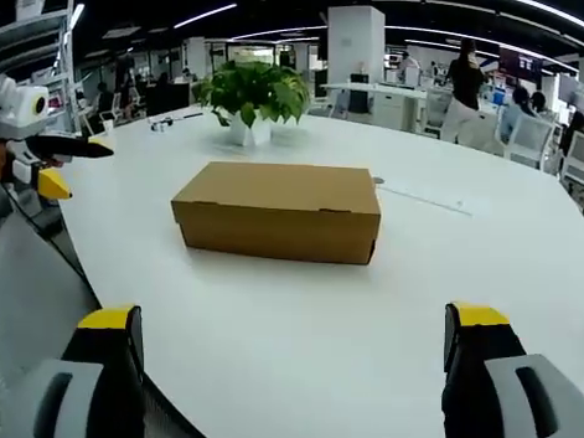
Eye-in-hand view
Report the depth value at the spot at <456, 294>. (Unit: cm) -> 30.5 cm
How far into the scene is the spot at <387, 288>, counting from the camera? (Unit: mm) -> 331 mm
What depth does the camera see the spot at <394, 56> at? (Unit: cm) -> 515.8 cm
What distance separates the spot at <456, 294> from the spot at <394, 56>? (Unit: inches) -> 265.1 in
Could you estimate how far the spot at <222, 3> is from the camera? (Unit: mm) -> 4007 mm
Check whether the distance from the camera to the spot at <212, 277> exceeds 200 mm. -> Yes
